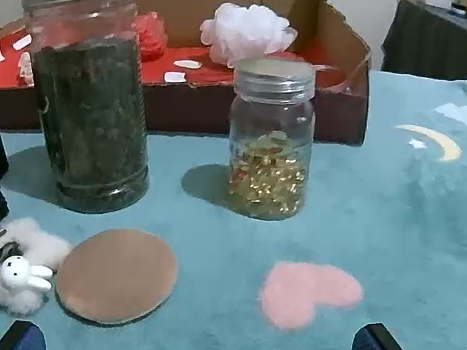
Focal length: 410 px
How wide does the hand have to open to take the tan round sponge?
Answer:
~5.4 cm
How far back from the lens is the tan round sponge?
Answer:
~17.4 cm
